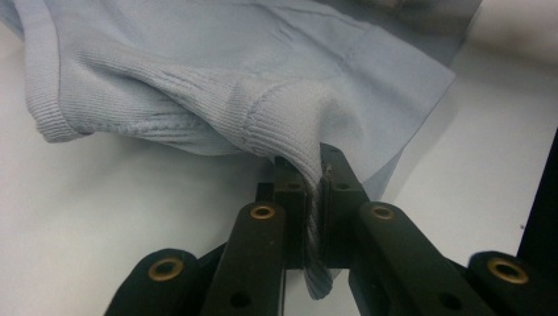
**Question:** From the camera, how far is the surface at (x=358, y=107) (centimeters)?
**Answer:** 18.1 centimeters

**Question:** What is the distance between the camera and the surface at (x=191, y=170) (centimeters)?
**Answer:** 17.3 centimeters

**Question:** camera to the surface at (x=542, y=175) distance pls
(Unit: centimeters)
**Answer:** 16.9 centimeters

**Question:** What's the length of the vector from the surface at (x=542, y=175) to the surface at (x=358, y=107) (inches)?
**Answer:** 4.6 inches

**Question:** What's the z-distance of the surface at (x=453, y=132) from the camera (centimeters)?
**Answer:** 18.4 centimeters

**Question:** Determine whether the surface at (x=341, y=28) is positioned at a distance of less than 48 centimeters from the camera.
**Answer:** Yes

